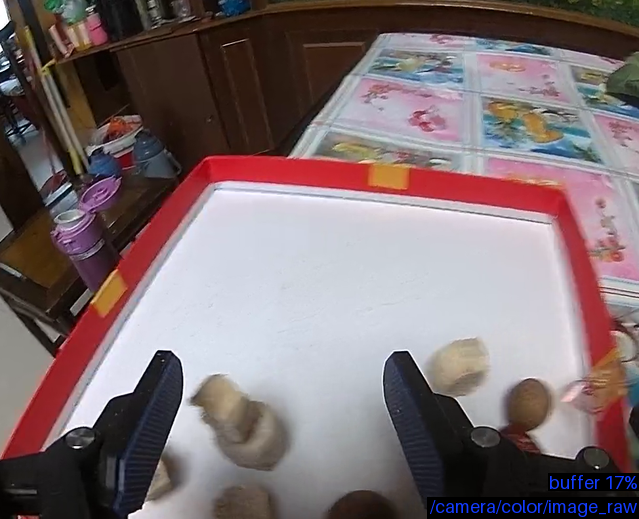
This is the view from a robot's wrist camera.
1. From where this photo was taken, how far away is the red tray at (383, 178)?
0.266 m
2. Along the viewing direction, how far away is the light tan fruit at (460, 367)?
0.157 m
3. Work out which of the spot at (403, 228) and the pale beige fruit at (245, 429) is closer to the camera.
the pale beige fruit at (245, 429)
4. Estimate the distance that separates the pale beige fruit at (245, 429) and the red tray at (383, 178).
0.187 m
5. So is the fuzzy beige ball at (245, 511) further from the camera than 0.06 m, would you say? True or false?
true
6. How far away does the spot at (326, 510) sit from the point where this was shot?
0.139 m
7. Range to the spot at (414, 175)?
0.259 m
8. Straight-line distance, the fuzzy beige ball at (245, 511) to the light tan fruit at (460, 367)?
0.102 m
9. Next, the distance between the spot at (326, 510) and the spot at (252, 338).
0.095 m
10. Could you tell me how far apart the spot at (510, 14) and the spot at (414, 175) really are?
1.161 m
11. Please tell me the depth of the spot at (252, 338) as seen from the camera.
0.202 m
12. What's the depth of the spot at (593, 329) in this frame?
0.173 m
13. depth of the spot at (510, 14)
0.997 m
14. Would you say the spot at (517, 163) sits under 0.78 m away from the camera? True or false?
true
